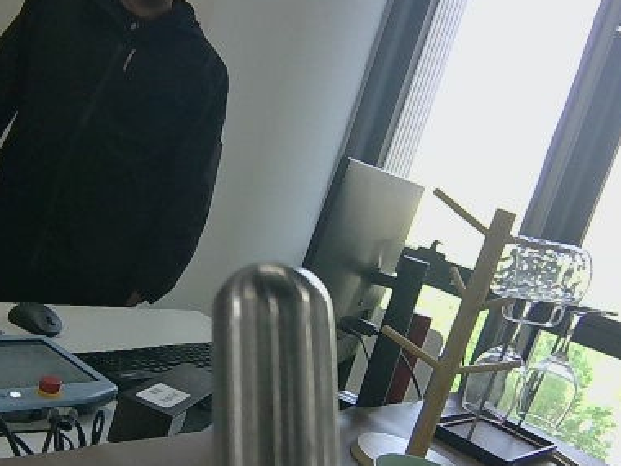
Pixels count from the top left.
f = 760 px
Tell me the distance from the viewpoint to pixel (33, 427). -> 93.0 centimetres
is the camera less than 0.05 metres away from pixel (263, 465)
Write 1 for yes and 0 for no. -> 0
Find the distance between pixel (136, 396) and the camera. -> 99.8 centimetres
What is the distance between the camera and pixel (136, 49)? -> 157.6 centimetres
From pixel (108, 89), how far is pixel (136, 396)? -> 78.5 centimetres
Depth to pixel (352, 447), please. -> 95.9 centimetres
